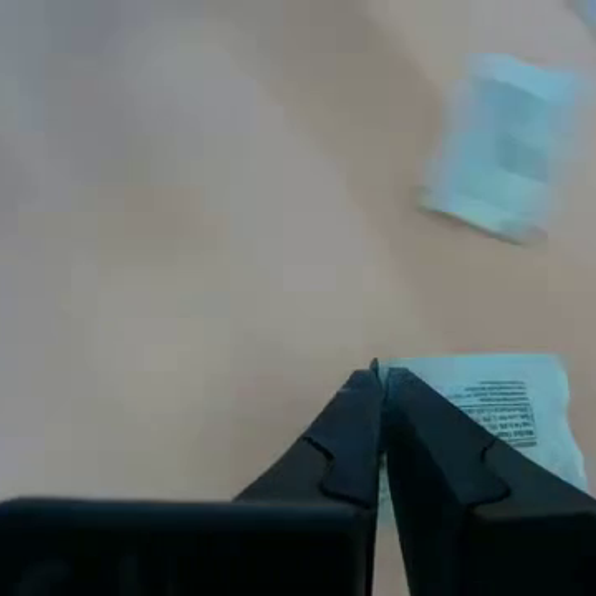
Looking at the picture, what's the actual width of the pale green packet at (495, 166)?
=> Looks like 0.030 m.
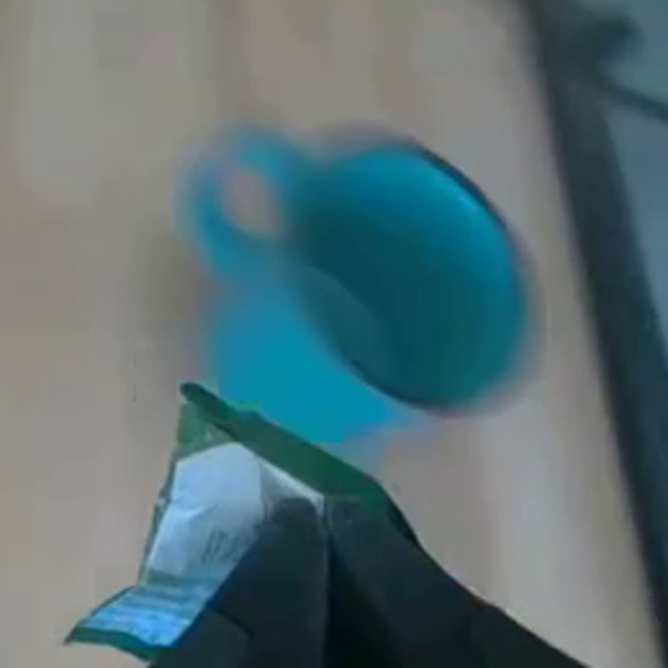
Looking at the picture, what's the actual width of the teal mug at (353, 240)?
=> Looks like 0.118 m.
